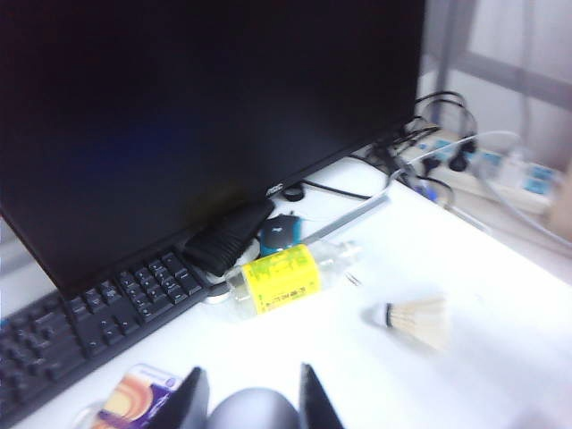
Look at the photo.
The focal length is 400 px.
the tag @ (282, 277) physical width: 84 mm.
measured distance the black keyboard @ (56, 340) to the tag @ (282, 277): 269 mm.
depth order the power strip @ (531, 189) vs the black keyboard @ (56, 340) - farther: The power strip.
